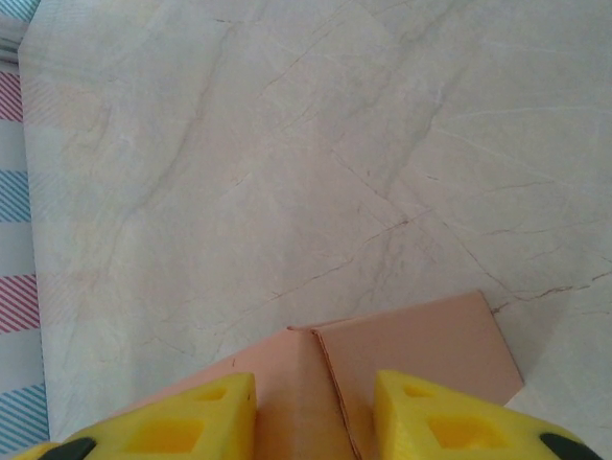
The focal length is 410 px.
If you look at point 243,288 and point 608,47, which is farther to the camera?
point 243,288

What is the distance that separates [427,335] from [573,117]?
0.306 feet

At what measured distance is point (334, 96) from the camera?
21.8 cm

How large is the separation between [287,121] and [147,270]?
8.08 inches

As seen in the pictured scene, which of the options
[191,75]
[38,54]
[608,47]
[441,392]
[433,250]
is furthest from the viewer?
[38,54]

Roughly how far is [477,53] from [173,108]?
0.242 metres

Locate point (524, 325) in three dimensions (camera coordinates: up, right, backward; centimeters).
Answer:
(-3.7, 8.4, -15.5)

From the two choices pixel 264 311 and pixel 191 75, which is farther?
pixel 191 75

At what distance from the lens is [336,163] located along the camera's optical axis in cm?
21.7

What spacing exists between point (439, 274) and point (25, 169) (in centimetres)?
74.6

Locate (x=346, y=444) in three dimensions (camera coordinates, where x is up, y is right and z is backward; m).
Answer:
(-0.045, 0.008, -0.085)

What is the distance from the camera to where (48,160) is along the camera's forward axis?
0.561 meters

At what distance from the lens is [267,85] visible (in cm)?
25.4

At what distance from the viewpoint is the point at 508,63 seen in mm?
158

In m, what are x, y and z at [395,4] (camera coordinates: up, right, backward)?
(0.105, 0.042, -0.192)

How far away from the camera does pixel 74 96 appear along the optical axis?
48.9 cm

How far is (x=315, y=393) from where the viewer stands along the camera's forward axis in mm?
87

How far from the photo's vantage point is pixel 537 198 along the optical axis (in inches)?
5.97

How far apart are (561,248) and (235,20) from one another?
0.786 feet

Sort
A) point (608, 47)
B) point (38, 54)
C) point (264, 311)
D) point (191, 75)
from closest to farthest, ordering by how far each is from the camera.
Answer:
point (608, 47) → point (264, 311) → point (191, 75) → point (38, 54)

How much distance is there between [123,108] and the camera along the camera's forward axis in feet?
1.298

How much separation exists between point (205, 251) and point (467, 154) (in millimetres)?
199

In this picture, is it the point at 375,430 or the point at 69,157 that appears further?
the point at 69,157
